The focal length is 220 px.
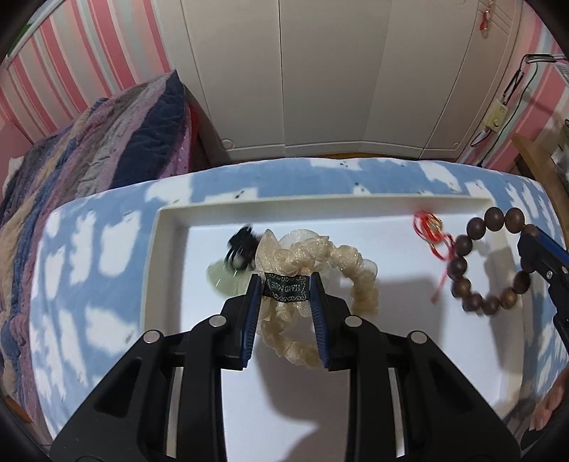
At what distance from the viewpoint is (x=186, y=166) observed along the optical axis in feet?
2.15

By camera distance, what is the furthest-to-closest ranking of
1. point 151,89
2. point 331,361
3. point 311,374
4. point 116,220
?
1. point 151,89
2. point 116,220
3. point 311,374
4. point 331,361

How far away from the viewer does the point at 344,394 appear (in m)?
0.12

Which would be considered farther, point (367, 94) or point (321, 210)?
point (367, 94)

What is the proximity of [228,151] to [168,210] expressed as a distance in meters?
0.96

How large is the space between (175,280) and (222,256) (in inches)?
1.76

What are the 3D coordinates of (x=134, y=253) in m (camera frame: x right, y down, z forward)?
(-0.140, 0.025, 0.169)

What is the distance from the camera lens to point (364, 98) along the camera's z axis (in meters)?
0.80

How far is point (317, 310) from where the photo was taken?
0.09m

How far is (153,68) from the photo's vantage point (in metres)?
0.96

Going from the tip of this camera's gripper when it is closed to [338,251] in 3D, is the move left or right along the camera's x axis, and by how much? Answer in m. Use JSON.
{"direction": "right", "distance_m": 0.032}

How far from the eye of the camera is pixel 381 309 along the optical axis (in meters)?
0.15

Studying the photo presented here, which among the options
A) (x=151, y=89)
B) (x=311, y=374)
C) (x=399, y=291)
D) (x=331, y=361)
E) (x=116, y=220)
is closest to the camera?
(x=331, y=361)

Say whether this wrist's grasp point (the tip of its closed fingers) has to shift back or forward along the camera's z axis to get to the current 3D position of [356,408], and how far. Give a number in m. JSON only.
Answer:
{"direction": "back", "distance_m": 0.091}

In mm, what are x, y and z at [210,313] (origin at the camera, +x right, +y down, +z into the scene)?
(-56, 66, 151)

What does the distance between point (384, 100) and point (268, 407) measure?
3.531 feet

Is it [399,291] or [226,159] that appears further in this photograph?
[226,159]

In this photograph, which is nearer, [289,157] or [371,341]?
[371,341]

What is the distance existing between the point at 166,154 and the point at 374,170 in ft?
2.01

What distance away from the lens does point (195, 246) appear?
0.17 meters

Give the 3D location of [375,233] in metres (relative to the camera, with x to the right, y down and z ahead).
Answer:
(0.078, 0.006, 0.178)

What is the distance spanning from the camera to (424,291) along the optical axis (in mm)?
154

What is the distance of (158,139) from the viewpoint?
572 mm

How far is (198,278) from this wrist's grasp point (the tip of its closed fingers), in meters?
0.08

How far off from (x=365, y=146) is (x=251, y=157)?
594 mm

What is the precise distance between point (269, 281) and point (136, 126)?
807mm

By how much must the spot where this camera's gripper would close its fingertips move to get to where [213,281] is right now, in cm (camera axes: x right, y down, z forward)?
(-5.3, 0.7, 2.5)
